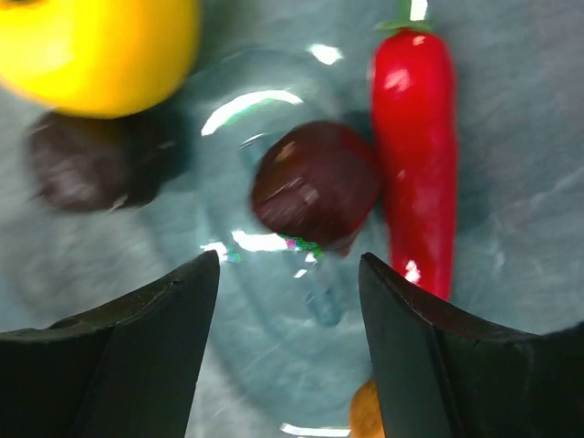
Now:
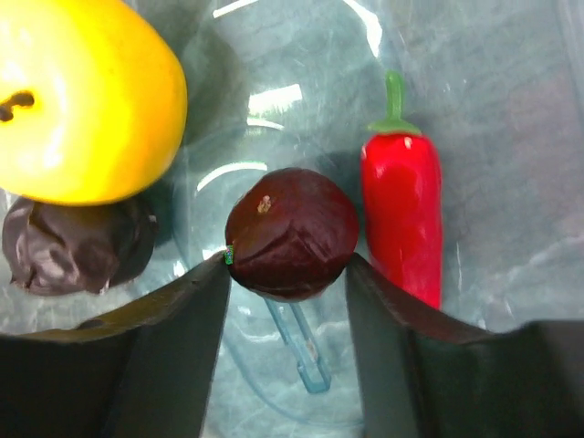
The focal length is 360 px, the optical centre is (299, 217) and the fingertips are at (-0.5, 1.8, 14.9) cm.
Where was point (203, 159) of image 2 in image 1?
[216, 86]
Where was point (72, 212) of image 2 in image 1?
[85, 128]
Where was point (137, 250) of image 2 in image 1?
[149, 173]
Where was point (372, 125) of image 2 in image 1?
[380, 26]
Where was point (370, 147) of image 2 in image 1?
[377, 54]
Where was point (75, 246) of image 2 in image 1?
[90, 162]
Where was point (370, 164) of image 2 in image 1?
[378, 74]
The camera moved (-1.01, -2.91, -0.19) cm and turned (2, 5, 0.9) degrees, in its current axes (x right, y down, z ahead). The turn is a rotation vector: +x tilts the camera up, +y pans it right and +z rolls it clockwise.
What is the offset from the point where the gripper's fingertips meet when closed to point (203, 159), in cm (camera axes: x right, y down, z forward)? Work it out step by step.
In image 1: (216, 86)
Lens distortion: small
With the camera's turn undone = (216, 86) rotated by (-2, -5, -0.9) degrees = (181, 99)
Parallax in y = 99 − 159 = -60 px
Pixels from centre = 99 − 217 = -118 px
Depth = (focal length × move down − pixels from centre × move ahead) ÷ parallax = (360 × (-2.91) − (-118) × (-0.19)) ÷ (-60) = (-1047.6 − 22.42) ÷ (-60) = -1070.02 ÷ (-60) = 17.8 cm
Right of the camera = (x − centre x) × depth ÷ focal length = (203 − 299) × 17.8 ÷ 360 = -4.7 cm
Down from the camera = (y − centre y) × depth ÷ focal length = (159 − 217) × 17.8 ÷ 360 = -2.9 cm
Offset = (right, down, depth) − fingertips = (-4.7, -2.9, 17.8) − (-0.5, 1.8, 14.9) = (-4.2, -4.7, 2.9) cm
Between the fingers? no
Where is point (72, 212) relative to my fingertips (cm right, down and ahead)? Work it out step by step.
In image 1: (85, 128)
Lens distortion: small
With the camera's turn undone = (85, 128) rotated by (-2, -5, -0.9) degrees = (41, 140)
Parallax in y = 140 − 212 = -72 px
Pixels from centre = 140 − 217 = -77 px
Depth = (focal length × move down − pixels from centre × move ahead) ÷ parallax = (360 × (-2.91) − (-77) × (-0.19)) ÷ (-72) = (-1047.6 − 14.63) ÷ (-72) = -1062.23 ÷ (-72) = 14.8 cm
Right of the camera = (x − centre x) × depth ÷ focal length = (72 − 299) × 14.8 ÷ 360 = -9.3 cm
Down from the camera = (y − centre y) × depth ÷ focal length = (212 − 217) × 14.8 ÷ 360 = -0.2 cm
Offset = (right, down, depth) − fingertips = (-9.3, -0.2, 14.8) − (-0.5, 1.8, 14.9) = (-8.8, -2.0, -0.1) cm
Between the fingers? no
